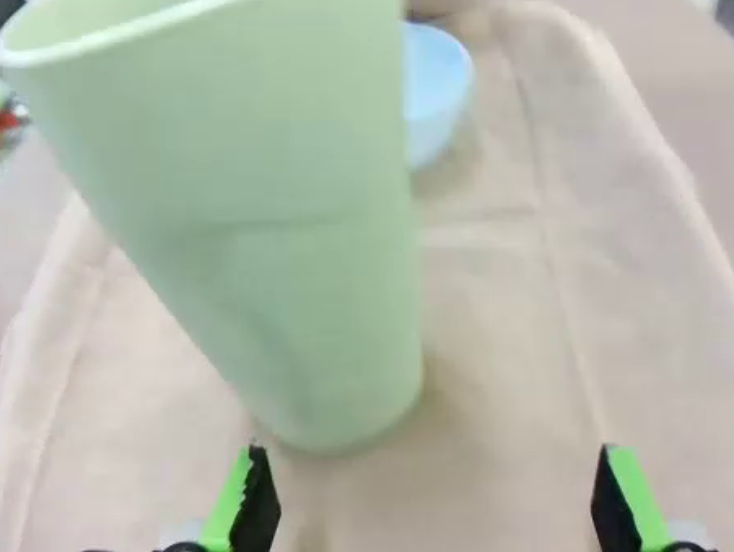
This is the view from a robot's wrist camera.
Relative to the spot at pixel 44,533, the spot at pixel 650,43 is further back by 7.3 inches.
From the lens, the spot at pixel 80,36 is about 4.6 inches away.
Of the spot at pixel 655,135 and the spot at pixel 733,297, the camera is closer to the spot at pixel 733,297.
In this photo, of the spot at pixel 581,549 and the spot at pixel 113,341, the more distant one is the spot at pixel 113,341.
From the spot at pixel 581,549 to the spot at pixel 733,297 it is 4.3 inches.
